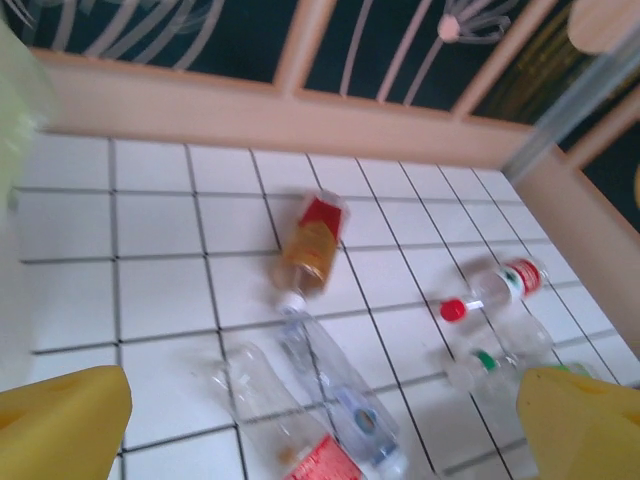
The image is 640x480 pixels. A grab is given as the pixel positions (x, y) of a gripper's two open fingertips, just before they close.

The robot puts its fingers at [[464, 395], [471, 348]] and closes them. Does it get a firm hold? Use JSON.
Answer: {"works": true}

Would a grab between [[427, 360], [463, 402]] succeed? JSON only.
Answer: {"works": false, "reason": "misses"}

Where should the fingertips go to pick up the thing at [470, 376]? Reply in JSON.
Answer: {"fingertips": [[453, 351], [478, 391]]}

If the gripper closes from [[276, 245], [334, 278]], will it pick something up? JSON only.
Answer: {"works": true}

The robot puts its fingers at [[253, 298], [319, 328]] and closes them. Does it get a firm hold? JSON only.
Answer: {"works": false, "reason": "off_balance"}

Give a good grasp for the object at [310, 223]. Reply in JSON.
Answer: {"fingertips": [[278, 239], [338, 266]]}

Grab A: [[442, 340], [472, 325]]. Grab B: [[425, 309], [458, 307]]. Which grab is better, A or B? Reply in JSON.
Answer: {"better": "B", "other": "slips"}

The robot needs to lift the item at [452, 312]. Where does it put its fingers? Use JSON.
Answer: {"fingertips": [[429, 306], [461, 325]]}

